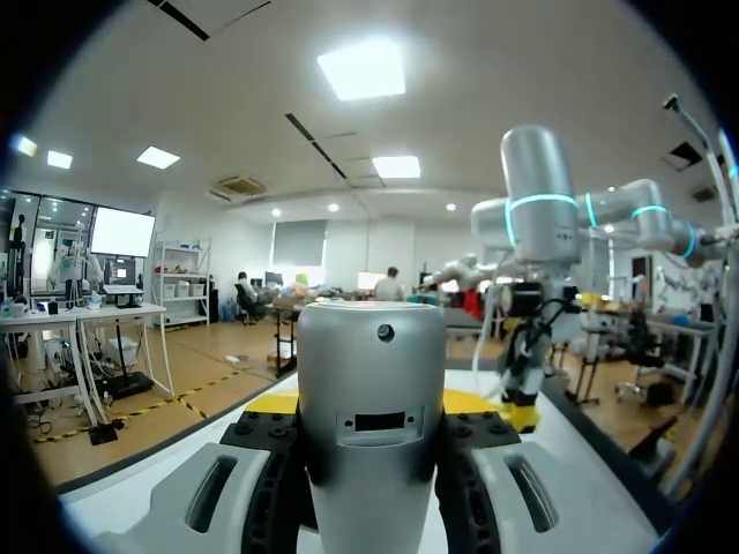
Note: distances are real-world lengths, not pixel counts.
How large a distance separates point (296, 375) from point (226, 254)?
5249 millimetres

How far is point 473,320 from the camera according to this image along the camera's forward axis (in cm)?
181.6

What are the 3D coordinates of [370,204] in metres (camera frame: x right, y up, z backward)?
(-0.099, 1.551, -4.537)

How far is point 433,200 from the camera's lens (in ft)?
13.54

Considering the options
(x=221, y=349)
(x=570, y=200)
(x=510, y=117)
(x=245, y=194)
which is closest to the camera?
(x=570, y=200)

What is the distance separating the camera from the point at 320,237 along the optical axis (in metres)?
5.17

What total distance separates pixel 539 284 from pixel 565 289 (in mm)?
36

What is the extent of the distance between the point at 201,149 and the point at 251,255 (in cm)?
335.8

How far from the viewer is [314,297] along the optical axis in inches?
97.40

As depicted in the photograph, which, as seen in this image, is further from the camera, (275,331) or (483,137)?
(275,331)

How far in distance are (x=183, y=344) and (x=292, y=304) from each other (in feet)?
6.83

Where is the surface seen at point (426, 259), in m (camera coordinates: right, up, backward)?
(1.072, 0.549, -5.013)

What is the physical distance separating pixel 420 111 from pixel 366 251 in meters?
3.42

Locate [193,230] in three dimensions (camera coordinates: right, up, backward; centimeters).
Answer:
(-364.7, 110.9, -383.2)

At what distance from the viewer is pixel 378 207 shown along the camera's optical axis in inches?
183.95

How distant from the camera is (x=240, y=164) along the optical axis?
281.3cm

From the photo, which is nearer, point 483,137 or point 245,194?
point 483,137

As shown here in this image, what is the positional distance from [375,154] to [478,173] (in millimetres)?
1512

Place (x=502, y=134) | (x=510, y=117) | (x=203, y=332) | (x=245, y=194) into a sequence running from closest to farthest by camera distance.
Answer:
(x=510, y=117), (x=502, y=134), (x=203, y=332), (x=245, y=194)

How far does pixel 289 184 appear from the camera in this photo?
3.74 metres

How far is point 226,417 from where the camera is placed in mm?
306

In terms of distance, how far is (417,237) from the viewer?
16.540ft

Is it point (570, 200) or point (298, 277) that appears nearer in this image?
point (570, 200)
